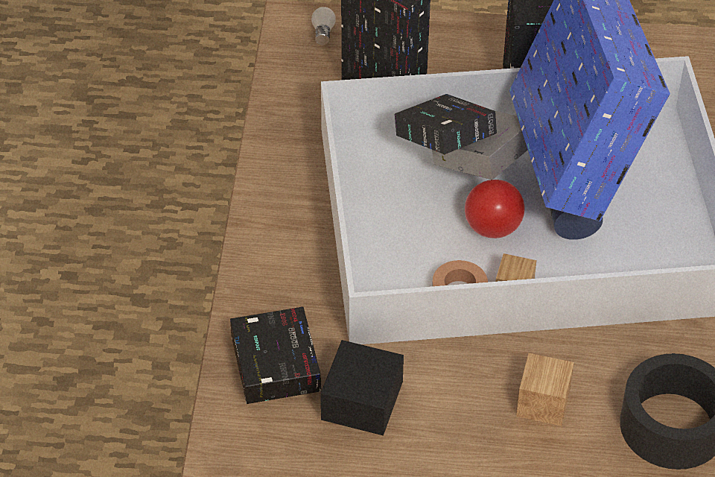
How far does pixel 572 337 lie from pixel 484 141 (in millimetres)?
228

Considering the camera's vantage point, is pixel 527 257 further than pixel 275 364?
Yes

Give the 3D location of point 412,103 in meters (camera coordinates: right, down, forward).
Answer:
(0.060, -0.147, 2.078)

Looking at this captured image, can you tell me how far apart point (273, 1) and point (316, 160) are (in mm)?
263

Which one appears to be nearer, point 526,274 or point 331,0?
point 526,274

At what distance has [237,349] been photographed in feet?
6.125

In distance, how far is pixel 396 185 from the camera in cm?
204.6

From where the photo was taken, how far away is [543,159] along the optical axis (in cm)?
190.8

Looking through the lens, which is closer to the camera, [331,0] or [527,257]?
[527,257]

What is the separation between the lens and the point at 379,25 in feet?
6.684

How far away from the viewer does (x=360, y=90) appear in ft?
6.744

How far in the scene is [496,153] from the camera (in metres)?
1.969

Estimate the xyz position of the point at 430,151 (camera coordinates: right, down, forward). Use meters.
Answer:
(0.080, -0.094, 2.080)

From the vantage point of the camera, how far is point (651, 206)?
6.654 feet

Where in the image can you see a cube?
[544, 389]

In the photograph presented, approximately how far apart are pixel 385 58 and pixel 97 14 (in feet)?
5.462

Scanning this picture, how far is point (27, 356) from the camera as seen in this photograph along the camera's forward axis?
3090 mm

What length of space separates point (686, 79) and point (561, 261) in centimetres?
26.1
